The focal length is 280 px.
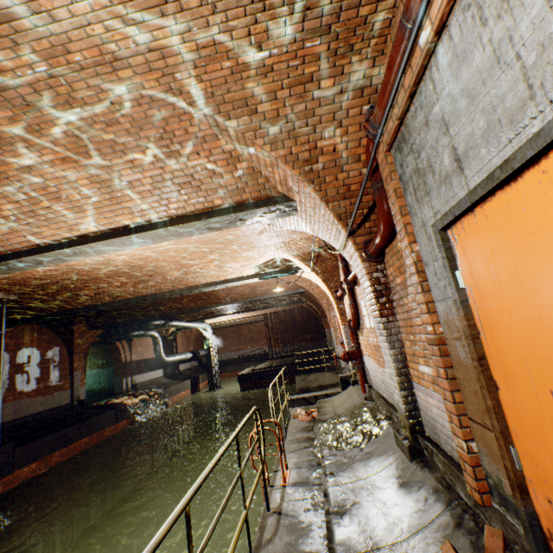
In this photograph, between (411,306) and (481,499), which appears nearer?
(481,499)

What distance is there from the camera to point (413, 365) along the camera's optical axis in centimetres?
359

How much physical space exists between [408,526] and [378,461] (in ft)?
4.39

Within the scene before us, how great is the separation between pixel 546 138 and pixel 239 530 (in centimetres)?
356

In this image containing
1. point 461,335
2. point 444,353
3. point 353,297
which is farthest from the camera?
point 353,297

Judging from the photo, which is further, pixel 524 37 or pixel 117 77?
pixel 117 77

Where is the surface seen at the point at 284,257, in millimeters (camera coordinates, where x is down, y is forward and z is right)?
(-585, 8703, 258)

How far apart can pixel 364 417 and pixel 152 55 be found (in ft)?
20.8

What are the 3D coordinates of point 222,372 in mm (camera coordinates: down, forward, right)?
(10851, 31141, -6082)

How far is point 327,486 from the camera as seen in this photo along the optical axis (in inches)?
152

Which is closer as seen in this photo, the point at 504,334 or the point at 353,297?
the point at 504,334

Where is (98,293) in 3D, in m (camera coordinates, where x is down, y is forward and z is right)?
(0.56, 9.19, -5.93)

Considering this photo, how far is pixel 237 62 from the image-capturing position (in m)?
2.59

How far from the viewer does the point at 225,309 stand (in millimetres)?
18781

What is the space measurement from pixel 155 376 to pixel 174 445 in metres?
5.61

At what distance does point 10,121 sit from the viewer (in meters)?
2.79

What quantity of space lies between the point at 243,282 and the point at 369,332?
16.9ft

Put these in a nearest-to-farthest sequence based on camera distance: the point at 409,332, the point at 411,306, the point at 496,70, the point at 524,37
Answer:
the point at 524,37, the point at 496,70, the point at 411,306, the point at 409,332

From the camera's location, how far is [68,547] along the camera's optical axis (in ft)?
34.9

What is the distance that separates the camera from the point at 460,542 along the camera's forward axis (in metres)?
2.25

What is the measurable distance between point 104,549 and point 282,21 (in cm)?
1713

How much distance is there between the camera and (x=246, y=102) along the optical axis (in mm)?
2967

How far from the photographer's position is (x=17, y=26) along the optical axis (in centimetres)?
205
